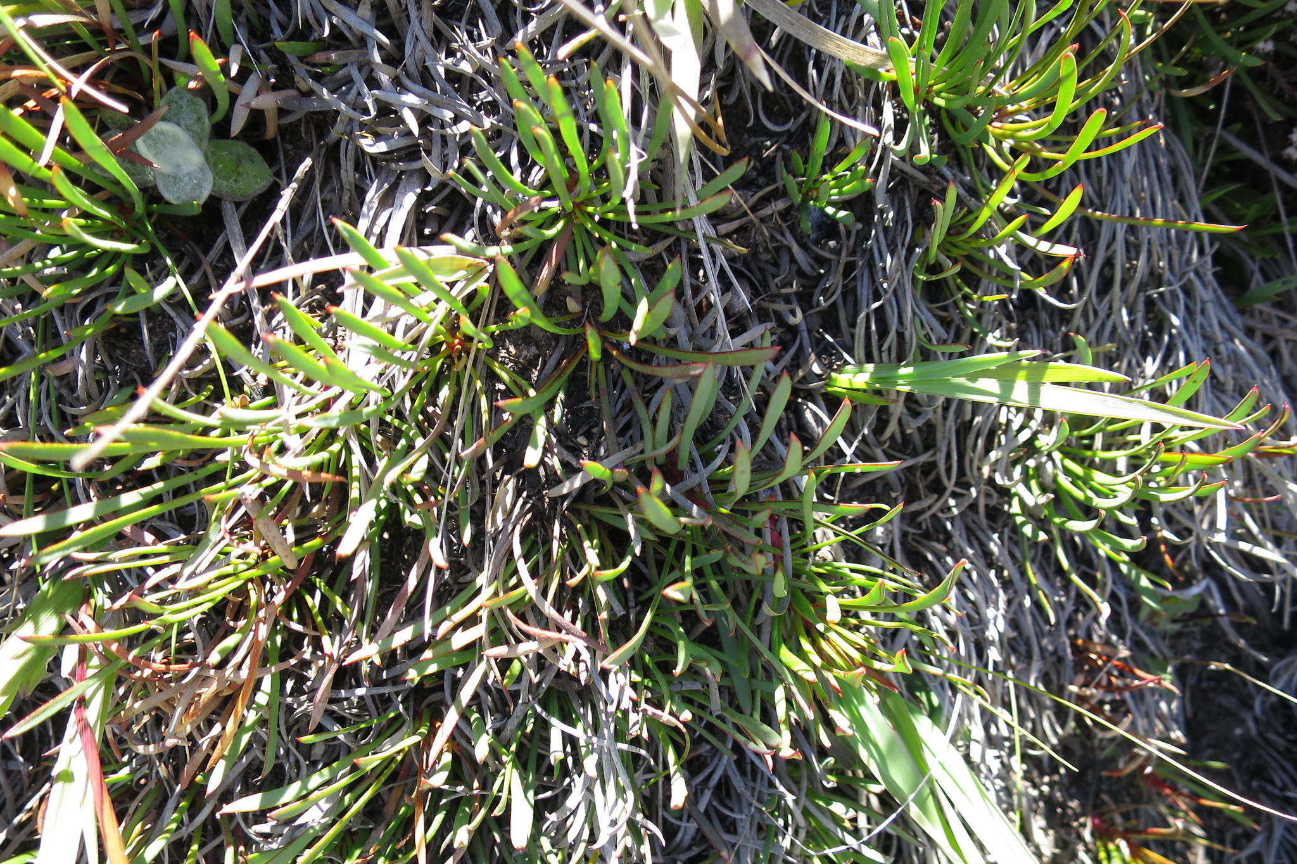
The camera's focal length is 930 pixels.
**camera to the plant rosette at <195, 157> distance pls
I need it in cm.**
21.8 cm.

**Estimate the camera's range to the green leaf at <210, 74>. I need it in cm.**
20.9 cm.

**The plant rosette at <195, 157> — how wide is it in reality in cm?**
2.4 cm.

